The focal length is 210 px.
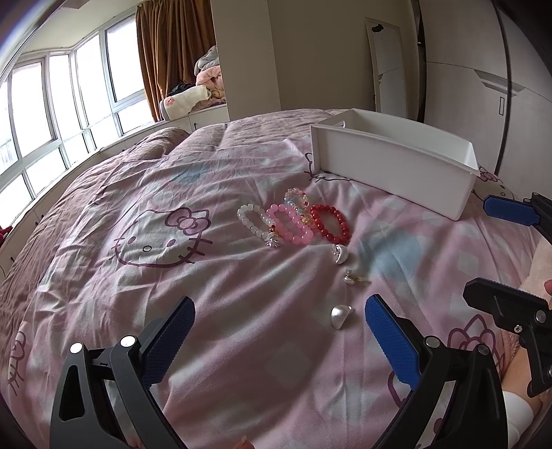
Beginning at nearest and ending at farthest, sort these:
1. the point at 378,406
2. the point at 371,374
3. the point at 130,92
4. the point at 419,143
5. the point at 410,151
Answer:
the point at 378,406 → the point at 371,374 → the point at 410,151 → the point at 419,143 → the point at 130,92

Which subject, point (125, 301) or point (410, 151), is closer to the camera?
point (125, 301)

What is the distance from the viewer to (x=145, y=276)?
211 mm

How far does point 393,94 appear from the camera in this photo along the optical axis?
55.75 inches

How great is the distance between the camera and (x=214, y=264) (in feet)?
0.76

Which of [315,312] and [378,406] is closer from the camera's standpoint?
[378,406]

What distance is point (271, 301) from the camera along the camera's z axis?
0.20 meters

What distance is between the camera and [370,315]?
0.10 meters

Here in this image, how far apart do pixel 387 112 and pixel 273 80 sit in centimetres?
115.6

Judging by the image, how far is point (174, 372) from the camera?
0.472ft

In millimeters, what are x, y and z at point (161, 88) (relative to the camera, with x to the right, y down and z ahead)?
(-1198, -1539, 1519)

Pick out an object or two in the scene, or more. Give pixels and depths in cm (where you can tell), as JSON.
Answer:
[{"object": "bracelets", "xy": [293, 221]}, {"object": "white bin", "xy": [397, 162], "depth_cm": 27.5}, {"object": "bed", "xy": [138, 294], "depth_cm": 19.0}]

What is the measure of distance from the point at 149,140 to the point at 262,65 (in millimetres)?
967

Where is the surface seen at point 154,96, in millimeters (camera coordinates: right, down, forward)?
(-1325, -1518, 1594)

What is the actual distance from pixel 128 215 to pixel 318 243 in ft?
1.09

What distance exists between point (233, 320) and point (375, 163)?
0.31 metres

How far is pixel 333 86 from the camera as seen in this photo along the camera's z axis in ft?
4.30

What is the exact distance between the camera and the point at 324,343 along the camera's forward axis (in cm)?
17.7
